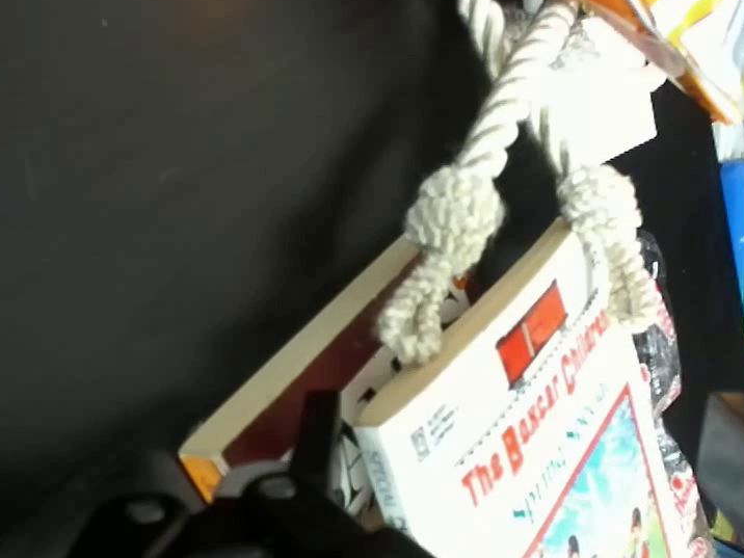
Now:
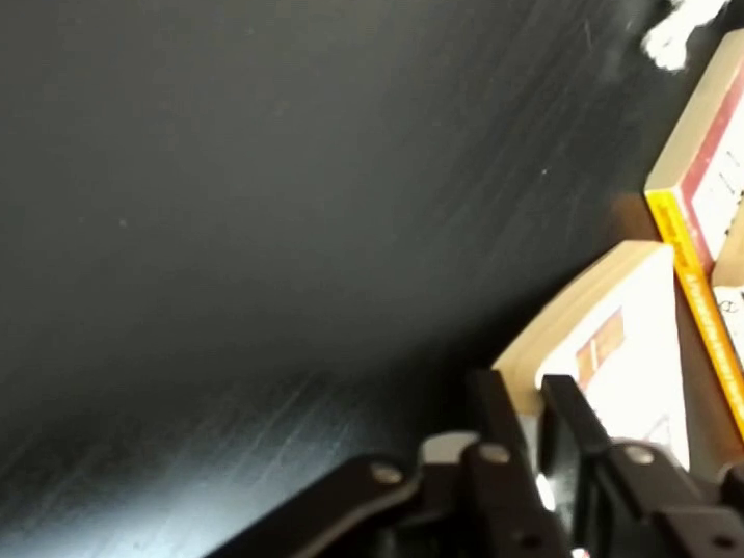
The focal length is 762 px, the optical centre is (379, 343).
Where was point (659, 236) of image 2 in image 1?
hidden
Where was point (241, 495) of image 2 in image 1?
out of view
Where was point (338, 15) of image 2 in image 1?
out of view
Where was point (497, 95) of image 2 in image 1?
out of view
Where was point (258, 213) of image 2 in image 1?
out of view
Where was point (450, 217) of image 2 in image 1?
out of view
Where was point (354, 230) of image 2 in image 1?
out of view
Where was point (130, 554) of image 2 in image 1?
out of view
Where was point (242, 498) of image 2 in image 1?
out of view
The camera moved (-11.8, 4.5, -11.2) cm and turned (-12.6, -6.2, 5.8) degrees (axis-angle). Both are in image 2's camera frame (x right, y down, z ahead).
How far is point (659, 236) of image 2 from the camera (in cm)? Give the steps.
In image 1: hidden, so can't triangulate
Depth by eye ≈ 28.9 cm
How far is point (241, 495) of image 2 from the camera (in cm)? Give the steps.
In image 1: out of view, so can't triangulate
Depth by eye ≈ 15.7 cm
